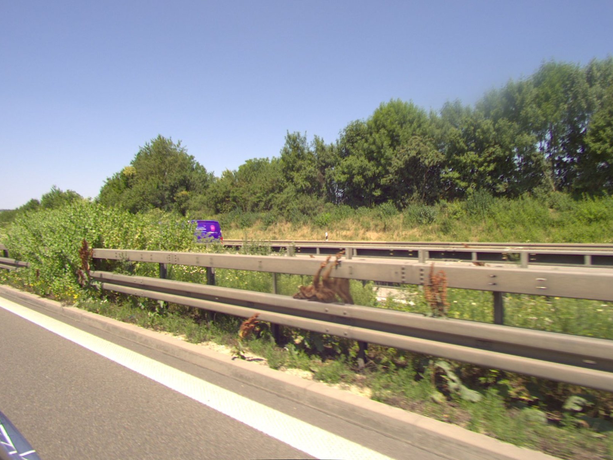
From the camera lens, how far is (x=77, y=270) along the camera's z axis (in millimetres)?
7926

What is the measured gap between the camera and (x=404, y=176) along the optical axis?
31070 mm

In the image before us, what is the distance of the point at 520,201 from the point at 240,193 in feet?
95.3

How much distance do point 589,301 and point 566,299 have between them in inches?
7.0

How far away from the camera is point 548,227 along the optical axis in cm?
2254

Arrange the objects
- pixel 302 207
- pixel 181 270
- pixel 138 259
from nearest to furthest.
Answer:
pixel 138 259
pixel 181 270
pixel 302 207

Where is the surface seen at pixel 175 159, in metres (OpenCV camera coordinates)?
(-22.56, -11.82, 65.40)

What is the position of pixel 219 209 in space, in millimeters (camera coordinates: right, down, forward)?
(-11835, -2644, 51591)

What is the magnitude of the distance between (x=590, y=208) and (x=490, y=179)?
22.3 ft

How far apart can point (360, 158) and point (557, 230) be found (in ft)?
57.6

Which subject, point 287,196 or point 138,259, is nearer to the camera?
point 138,259

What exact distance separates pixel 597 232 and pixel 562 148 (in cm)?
763

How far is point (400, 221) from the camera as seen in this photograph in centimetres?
3006

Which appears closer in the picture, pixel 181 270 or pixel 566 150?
pixel 181 270

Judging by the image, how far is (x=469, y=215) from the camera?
27181 millimetres

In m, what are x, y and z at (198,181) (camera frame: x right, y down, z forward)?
(-17.01, -7.38, 59.88)

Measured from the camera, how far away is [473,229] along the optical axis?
83.6ft

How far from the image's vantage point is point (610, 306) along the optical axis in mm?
3094

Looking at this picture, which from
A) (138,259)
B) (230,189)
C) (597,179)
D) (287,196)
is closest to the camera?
(138,259)

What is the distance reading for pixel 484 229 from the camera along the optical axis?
2500 cm

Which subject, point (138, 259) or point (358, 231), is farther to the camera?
point (358, 231)

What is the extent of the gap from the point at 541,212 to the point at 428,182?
9327 mm

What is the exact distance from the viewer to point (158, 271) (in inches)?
323
